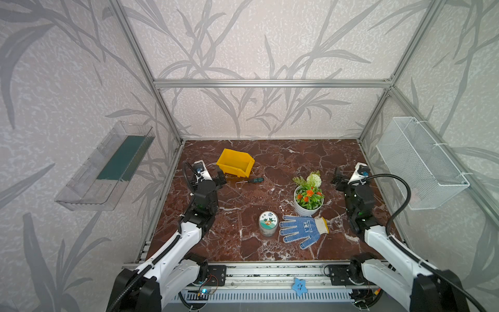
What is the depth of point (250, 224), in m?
0.888
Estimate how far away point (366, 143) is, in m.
1.251
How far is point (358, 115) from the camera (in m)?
1.147
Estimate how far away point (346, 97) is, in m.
1.056
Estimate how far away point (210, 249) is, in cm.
82.1
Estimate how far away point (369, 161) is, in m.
1.182
